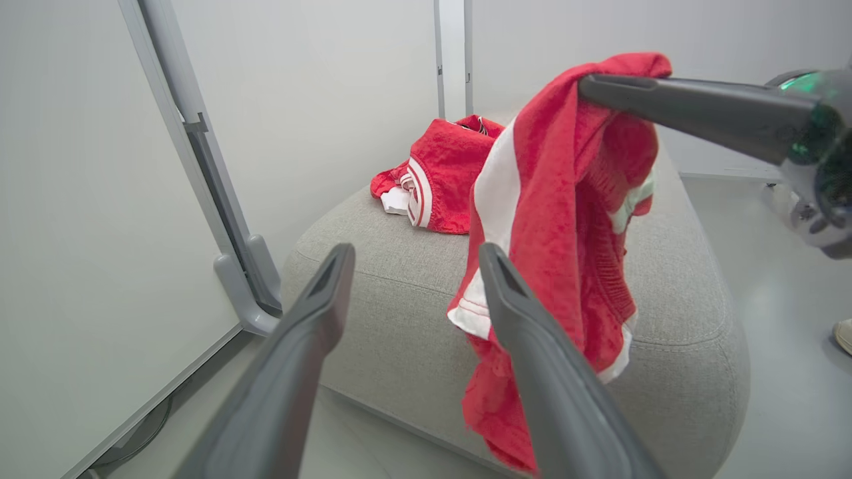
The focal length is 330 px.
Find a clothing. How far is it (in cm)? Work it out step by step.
Position in the image: (436, 175)
Endpoints: (413, 225), (448, 121)
Size in pixels = sqrt((448 - 413)^2 + (225 - 121)^2) = 110 px
Physical size: about 13.2 cm
Depth = focal length * physical size / size in pixels = 330 * 13.2 / 110 = 39.6 cm
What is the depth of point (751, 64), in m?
0.846
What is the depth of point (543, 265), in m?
0.148
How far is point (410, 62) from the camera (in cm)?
115.7
